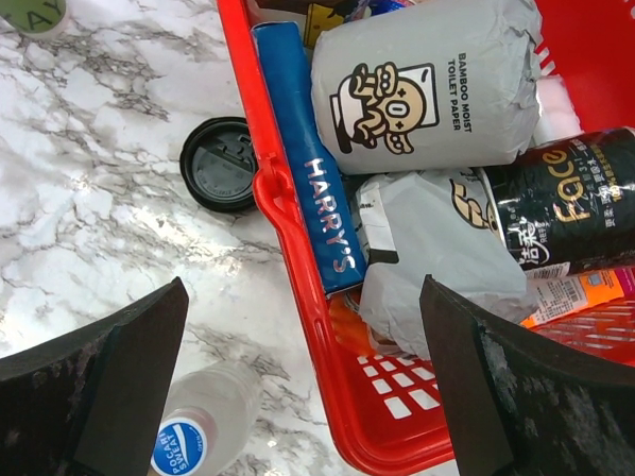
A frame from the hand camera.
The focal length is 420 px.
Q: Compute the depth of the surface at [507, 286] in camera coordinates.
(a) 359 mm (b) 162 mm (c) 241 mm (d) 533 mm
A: c
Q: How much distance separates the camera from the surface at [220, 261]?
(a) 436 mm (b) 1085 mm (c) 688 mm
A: a
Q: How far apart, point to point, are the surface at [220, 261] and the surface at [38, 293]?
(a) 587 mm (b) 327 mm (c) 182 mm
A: c
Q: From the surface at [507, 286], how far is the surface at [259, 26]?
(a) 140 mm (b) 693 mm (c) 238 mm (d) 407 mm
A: c
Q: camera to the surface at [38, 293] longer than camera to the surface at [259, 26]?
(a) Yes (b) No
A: a
